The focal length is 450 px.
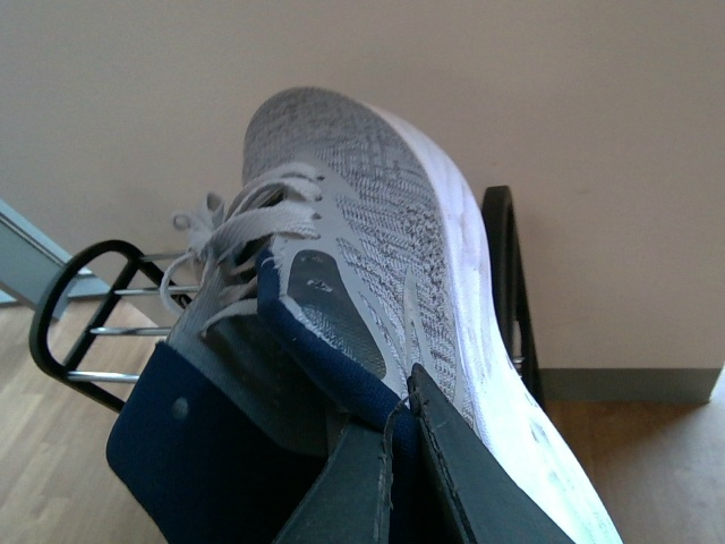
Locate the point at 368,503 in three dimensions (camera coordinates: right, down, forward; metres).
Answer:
(0.001, 0.031, 0.061)

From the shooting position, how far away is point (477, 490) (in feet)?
0.211

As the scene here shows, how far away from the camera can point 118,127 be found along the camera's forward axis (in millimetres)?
460

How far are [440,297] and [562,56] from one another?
0.291 metres

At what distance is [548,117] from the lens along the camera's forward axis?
0.370 metres

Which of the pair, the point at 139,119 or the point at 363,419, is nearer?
the point at 363,419

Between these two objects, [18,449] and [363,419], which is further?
[18,449]

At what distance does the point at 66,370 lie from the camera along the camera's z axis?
1.554 ft

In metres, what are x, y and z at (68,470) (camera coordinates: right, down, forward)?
(-0.691, 0.455, 1.049)

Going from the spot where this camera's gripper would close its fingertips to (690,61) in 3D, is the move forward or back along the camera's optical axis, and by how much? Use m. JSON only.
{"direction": "forward", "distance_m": 0.223}

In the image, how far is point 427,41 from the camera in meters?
0.340

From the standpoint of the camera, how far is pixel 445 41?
0.338 m

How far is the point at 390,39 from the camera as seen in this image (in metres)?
0.343

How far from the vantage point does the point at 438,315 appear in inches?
5.16

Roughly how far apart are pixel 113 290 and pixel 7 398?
1.096 meters

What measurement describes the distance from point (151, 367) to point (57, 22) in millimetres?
410

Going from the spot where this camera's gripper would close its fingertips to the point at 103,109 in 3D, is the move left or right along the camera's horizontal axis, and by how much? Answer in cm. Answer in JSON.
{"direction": "left", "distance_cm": 26.7}

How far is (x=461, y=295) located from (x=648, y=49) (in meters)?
0.303

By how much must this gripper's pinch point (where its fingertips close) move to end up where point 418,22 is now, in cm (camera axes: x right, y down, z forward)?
(3.3, -21.1, 23.0)

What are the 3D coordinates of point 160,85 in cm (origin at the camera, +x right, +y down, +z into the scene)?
(-18.7, -17.7, 41.3)

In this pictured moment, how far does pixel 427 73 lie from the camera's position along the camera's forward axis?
1.176 feet

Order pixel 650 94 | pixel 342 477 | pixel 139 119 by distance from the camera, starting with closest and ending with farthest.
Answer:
pixel 342 477 < pixel 650 94 < pixel 139 119

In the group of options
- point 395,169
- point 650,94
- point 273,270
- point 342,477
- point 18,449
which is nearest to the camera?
point 342,477

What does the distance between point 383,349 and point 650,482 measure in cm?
79.7

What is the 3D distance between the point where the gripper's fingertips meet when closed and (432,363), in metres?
0.025
